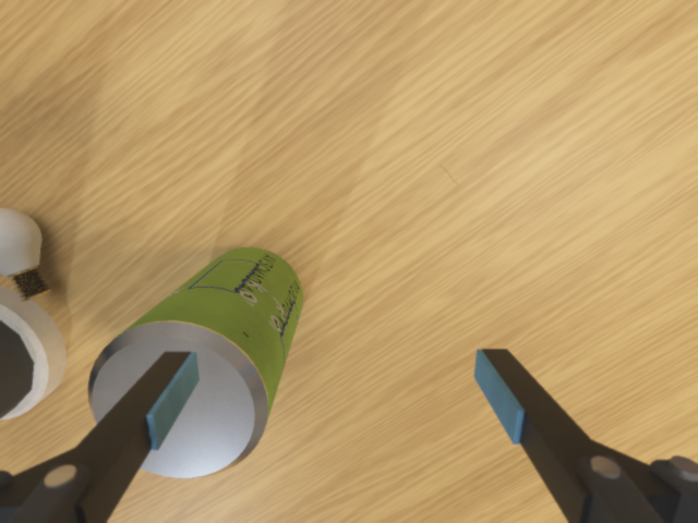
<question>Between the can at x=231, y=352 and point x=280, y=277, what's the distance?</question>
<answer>8.7 cm</answer>
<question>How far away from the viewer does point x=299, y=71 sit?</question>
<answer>22.5 cm</answer>
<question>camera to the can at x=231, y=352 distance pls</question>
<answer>13.9 cm</answer>
